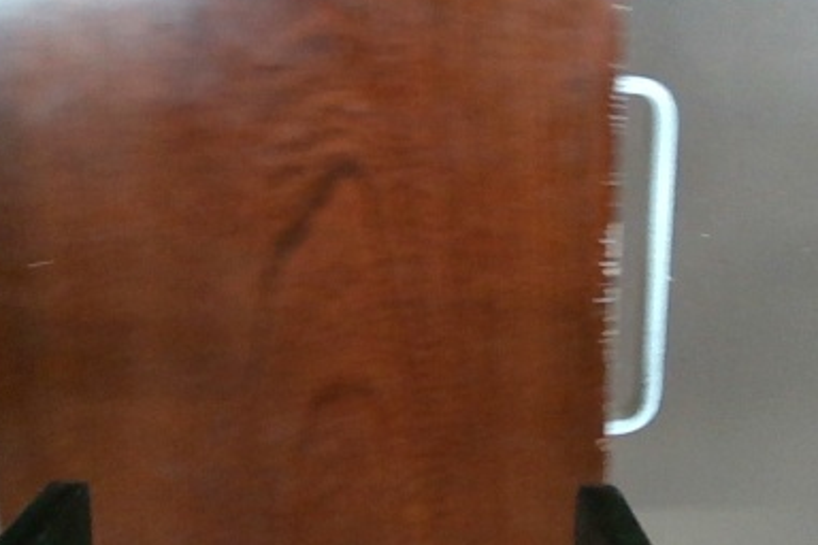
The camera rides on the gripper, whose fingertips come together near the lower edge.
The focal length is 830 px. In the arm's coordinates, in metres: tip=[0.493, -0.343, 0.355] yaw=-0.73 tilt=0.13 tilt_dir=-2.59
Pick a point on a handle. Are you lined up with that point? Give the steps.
Handle: pixel (640, 88)
Going straight down, the gripper lands at: (371, 294)
Offset right in the picture ≈ 0.154 m
Offset up in the picture ≈ 0.061 m
Picture right, in the arm's axes = (cos(yaw), sin(yaw)) = (cos(-0.73), sin(-0.73)) = (0.745, -0.667)
Picture up, in the arm's axes = (-sin(yaw), cos(yaw)) = (0.667, 0.745)
Move = offset right * picture right + offset up * picture up = 0.154 * (0.745, -0.667) + 0.061 * (0.667, 0.745) = (0.155, -0.057) m
Target = tip + move = (0.493, -0.343) + (0.155, -0.057) = (0.648, -0.400) m
Distance to move = sqrt(0.155^2 + (-0.057)^2) = 0.165 m
Lined up (within 0.02 m)? 0.165 >= 0.02, so no
